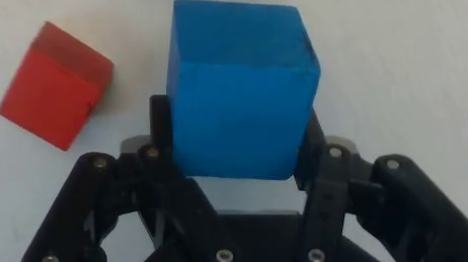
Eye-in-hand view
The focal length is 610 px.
> gripper aperture needed for the red cube @ <63, 77>? Reply in plain English.
It's about 4.7 centimeters across.
> Along the viewing direction, how far away is the red cube @ <63, 77>? Reply in plain English.
Approximately 35.5 centimeters.
